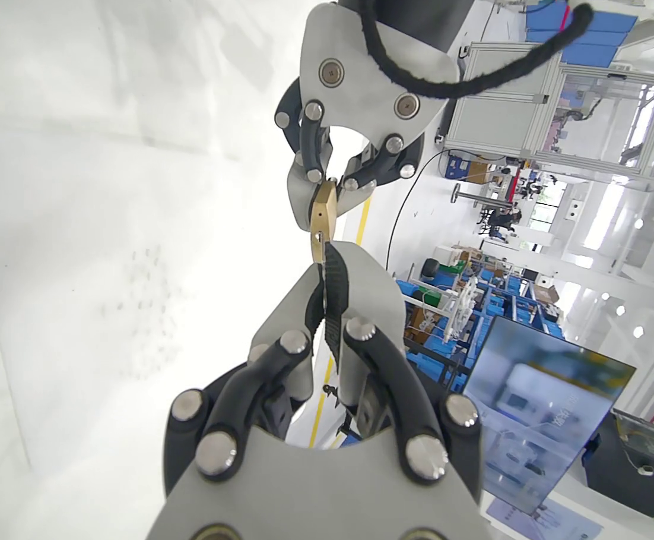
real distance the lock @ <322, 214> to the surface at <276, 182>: 0.202 meters
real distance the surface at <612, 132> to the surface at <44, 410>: 3.776 meters
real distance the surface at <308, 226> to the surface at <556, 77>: 3.465 meters
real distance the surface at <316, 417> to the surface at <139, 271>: 2.929 meters
